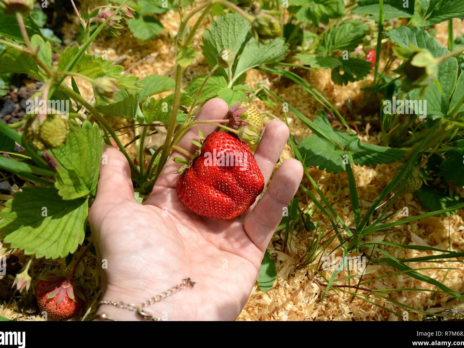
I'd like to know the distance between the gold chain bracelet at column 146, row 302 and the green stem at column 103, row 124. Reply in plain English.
The distance is about 10.1 cm.
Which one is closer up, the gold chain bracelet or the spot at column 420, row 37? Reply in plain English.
Should be the gold chain bracelet.
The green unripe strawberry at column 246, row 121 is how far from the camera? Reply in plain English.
That's 27.5 cm.
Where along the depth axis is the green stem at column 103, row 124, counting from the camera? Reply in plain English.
Maybe 27.4 cm.
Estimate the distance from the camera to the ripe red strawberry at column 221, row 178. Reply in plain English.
26.8 cm or so.
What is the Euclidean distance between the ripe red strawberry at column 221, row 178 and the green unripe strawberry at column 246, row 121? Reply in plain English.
Somewhere around 3.5 cm.
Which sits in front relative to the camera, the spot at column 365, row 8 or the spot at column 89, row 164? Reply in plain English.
That's the spot at column 89, row 164.
